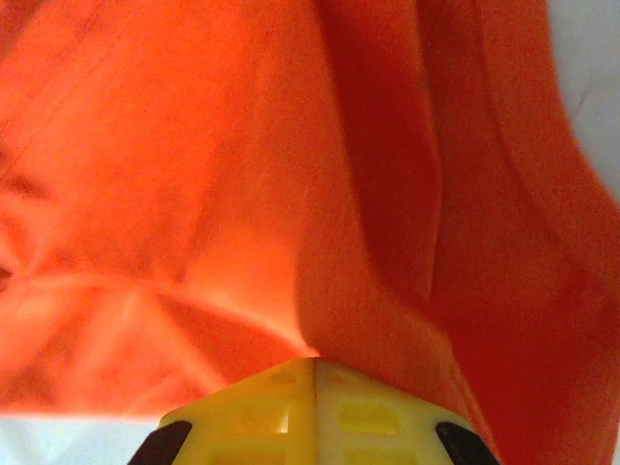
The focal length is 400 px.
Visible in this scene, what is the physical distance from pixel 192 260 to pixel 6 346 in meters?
0.144

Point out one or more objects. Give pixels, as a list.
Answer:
- orange t-shirt (371,296)

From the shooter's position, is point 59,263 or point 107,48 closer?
point 107,48

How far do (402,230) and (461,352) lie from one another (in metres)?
0.038

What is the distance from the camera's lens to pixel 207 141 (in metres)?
0.128

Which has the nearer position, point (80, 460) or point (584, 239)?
point (584, 239)

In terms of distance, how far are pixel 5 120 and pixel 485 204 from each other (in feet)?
0.576

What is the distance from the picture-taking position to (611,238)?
9.5cm

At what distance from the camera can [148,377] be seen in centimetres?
17.4

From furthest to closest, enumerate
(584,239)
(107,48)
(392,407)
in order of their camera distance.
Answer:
1. (107,48)
2. (584,239)
3. (392,407)

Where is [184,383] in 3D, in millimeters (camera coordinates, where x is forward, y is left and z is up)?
(163, 52, -62)

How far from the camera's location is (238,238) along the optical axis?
0.417 ft

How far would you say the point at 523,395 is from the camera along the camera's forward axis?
0.110m

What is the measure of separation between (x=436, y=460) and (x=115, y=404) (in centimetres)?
18.2

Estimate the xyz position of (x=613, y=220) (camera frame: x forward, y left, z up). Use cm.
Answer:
(9.5, -7.2, 0.3)

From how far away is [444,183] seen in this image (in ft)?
0.348

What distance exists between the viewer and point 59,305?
0.589 ft

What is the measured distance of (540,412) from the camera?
109 millimetres
